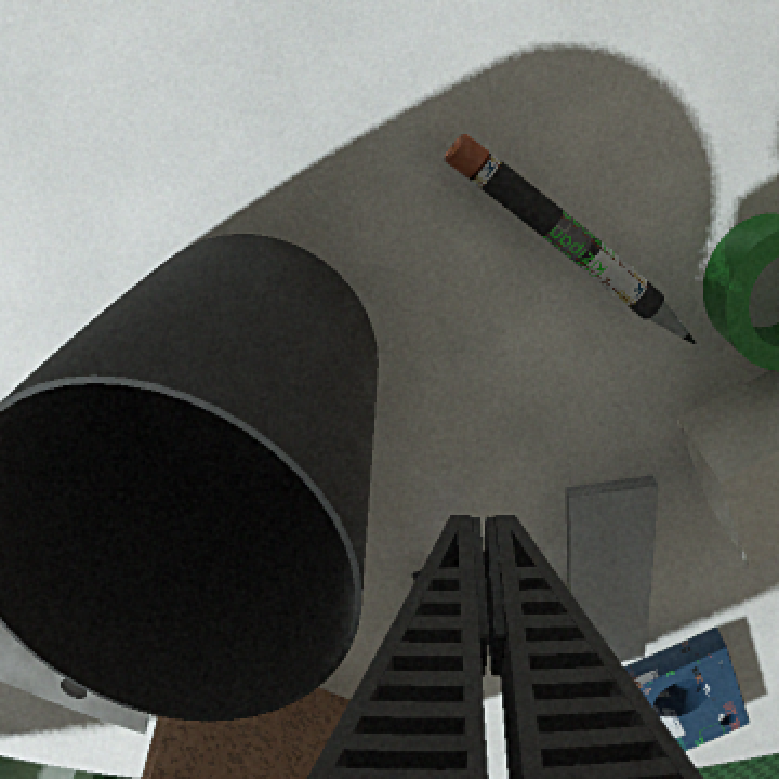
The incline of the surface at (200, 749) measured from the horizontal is 90 deg.
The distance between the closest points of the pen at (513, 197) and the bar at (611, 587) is 5 centimeters.
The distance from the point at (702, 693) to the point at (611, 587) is 9 centimeters.
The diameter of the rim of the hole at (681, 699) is 3 centimeters.
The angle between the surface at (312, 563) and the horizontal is 90 deg.
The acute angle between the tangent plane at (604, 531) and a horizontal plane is 0 deg.
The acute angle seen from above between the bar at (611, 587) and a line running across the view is 82 deg.
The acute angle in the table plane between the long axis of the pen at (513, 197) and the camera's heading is 57 deg.
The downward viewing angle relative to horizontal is 65 deg.
